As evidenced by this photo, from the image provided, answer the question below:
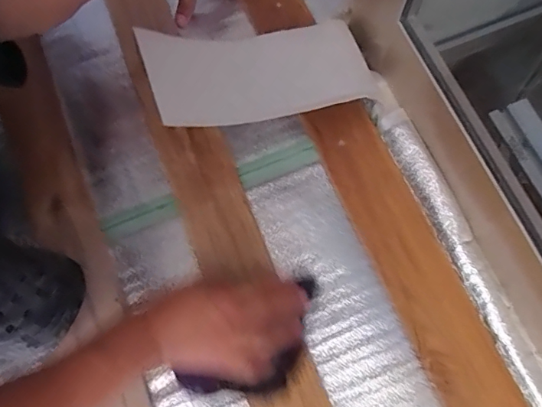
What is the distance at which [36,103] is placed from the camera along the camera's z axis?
1.982 ft

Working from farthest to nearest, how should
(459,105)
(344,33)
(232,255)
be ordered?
1. (344,33)
2. (232,255)
3. (459,105)

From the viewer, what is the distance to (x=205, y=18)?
0.657m

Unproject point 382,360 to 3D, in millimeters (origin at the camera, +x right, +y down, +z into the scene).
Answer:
(127, 180, 514)

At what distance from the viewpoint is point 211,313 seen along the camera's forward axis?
0.457 metres

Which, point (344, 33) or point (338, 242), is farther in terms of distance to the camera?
point (344, 33)

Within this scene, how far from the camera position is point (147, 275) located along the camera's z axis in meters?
0.547

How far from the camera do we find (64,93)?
23.89 inches

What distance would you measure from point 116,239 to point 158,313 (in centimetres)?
15.7

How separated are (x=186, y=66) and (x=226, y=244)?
21.6cm

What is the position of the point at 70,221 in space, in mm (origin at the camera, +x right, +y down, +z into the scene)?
(-253, 23, 569)

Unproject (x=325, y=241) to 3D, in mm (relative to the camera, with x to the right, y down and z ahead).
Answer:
(68, 47, 555)

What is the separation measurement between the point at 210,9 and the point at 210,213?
12.27 inches

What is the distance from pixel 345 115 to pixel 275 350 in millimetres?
313

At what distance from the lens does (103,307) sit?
528 millimetres

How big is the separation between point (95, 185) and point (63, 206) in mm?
47

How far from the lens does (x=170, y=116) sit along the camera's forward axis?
46.7cm

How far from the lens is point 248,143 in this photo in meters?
0.594

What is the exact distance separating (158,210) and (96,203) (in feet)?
0.268

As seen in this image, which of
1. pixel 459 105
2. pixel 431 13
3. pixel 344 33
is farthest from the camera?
pixel 431 13

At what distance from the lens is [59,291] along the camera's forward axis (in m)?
0.491

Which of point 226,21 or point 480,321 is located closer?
point 480,321

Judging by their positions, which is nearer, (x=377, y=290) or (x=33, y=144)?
(x=377, y=290)
